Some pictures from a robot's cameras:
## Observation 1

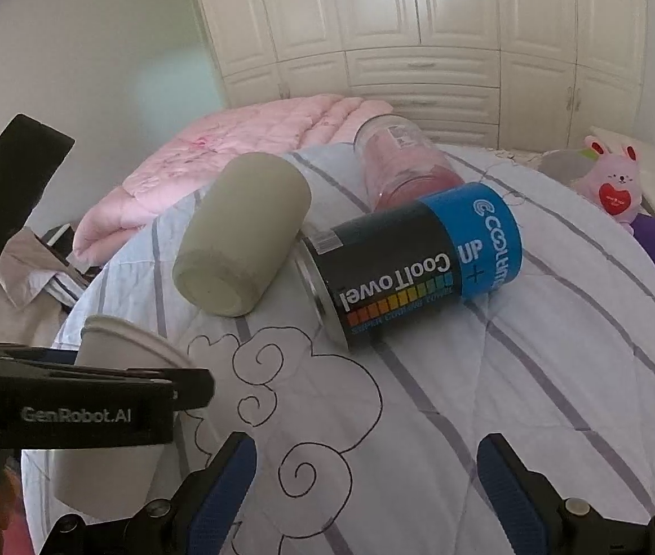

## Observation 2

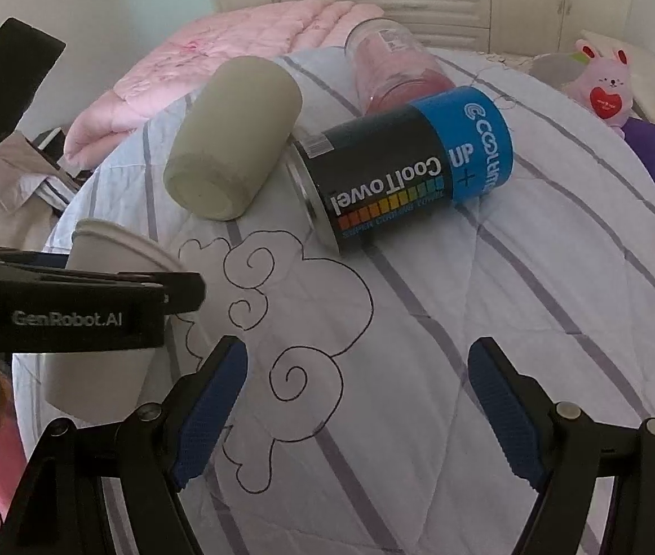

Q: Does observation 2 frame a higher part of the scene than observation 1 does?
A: No.
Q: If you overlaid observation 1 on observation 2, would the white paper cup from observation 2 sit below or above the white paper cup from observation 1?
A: Above.
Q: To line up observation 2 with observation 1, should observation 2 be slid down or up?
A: Down.
